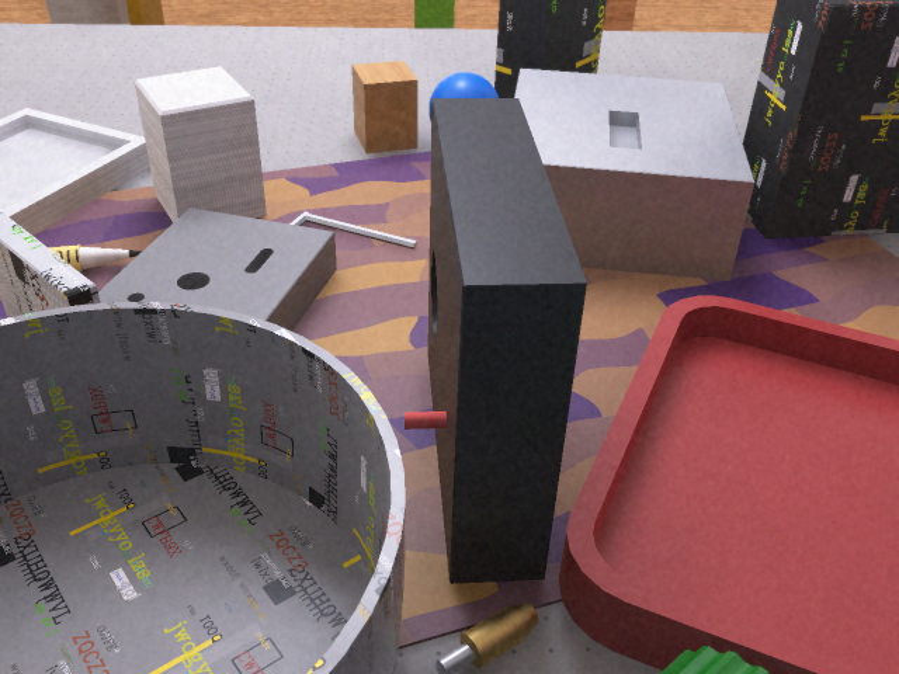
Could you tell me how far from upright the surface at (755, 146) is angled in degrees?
Roughly 0°.

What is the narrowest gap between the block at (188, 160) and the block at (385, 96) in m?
Roughly 0.081 meters.

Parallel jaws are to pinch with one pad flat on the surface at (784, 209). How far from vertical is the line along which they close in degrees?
Roughly 90°.

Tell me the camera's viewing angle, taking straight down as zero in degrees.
Roughly 54°.

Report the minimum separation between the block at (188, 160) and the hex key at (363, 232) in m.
Roughly 0.017 meters.

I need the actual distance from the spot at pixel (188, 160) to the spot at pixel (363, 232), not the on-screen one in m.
Roughly 0.090 meters.

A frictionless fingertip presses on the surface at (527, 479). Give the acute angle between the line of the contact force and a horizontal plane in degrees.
Roughly 0°.

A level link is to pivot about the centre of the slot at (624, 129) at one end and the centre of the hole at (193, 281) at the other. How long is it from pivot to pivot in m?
Roughly 0.216 meters.

